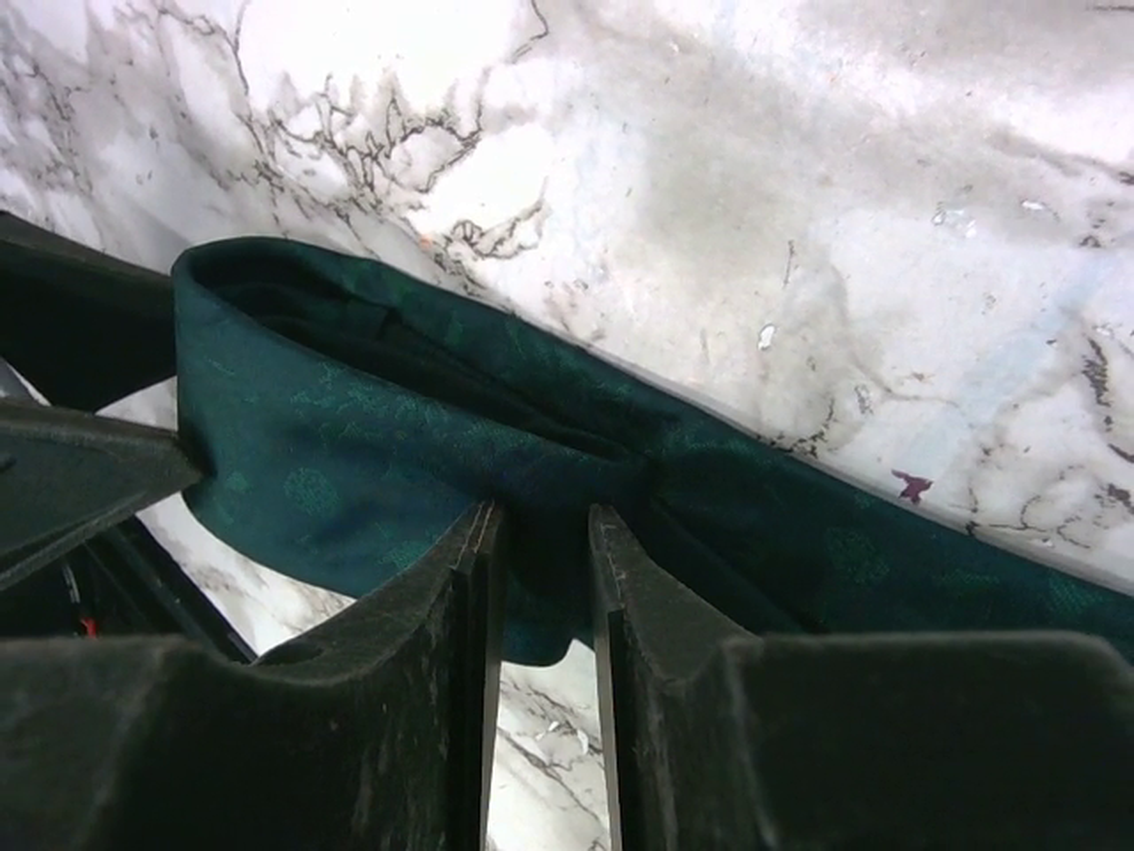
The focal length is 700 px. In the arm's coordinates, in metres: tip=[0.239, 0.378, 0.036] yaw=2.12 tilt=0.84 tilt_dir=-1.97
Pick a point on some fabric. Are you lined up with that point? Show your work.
Fabric: pixel (360, 403)
Going straight down, the gripper lands at: (545, 521)
Offset right in the picture ~ -0.032 m
Offset up in the picture ~ 0.026 m
Picture right, in the arm's axes = (cos(yaw), sin(yaw)) = (cos(2.12), sin(2.12)) = (-0.522, 0.853)
Picture up, in the arm's axes = (-sin(yaw), cos(yaw)) = (-0.853, -0.522)
Move = offset right * picture right + offset up * picture up = -0.032 * (-0.522, 0.853) + 0.026 * (-0.853, -0.522) = (-0.005, -0.041) m
Target = tip + move = (0.239, 0.378) + (-0.005, -0.041) = (0.234, 0.337) m
Distance to move = sqrt((-0.005)**2 + (-0.041)**2) = 0.041 m
Lined up (within 0.02 m)? 0.041 >= 0.02, so no
